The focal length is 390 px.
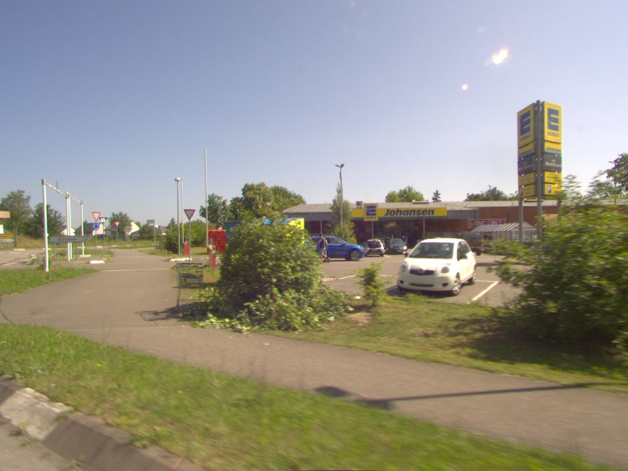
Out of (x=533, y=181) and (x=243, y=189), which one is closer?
(x=533, y=181)

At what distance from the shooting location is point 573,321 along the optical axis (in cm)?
606

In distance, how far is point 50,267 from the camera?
58.5 feet

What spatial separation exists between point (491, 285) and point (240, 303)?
27.5ft

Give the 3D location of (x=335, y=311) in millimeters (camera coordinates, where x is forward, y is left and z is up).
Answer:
(8811, -498, -1667)

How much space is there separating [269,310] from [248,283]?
148 cm

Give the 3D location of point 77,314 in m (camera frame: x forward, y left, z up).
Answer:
(8.82, 5.23, -1.68)

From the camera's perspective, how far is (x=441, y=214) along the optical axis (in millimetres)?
46906

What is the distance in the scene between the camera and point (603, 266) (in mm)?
5860

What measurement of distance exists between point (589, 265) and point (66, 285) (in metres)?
14.9

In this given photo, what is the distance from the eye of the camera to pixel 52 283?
551 inches

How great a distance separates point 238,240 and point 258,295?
1.69 meters

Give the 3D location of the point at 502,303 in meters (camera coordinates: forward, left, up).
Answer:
(9.56, -4.81, -1.67)

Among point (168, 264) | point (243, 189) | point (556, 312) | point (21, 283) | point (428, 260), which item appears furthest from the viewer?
point (243, 189)

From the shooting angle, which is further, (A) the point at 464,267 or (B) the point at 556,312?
(A) the point at 464,267

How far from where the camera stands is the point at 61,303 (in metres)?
10.1

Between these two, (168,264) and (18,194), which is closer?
(168,264)

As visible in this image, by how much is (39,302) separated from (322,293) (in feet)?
23.9

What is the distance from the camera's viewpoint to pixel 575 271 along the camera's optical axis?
19.4 ft

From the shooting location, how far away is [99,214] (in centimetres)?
3075

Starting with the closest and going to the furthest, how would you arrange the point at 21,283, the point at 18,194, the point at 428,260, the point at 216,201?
the point at 428,260, the point at 21,283, the point at 18,194, the point at 216,201

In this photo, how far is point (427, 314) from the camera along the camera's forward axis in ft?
27.6

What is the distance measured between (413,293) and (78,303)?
902 centimetres
